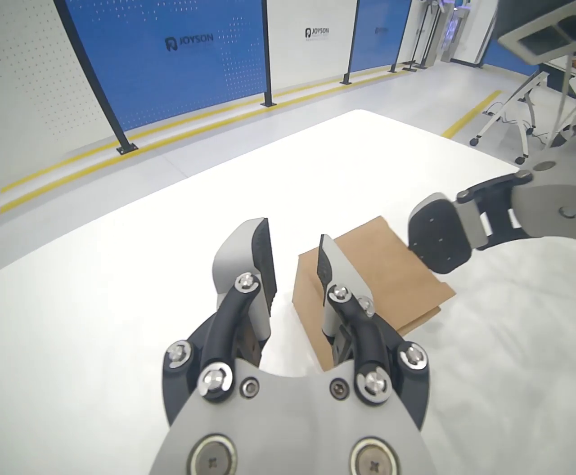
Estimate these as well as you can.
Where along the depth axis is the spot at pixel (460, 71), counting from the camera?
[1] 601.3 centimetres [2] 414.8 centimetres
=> 2
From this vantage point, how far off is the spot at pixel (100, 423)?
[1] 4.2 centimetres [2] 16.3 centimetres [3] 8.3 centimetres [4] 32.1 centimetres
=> 2
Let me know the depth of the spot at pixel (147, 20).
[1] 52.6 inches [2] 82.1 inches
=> 1
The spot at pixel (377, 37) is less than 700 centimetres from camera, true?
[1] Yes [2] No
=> 1
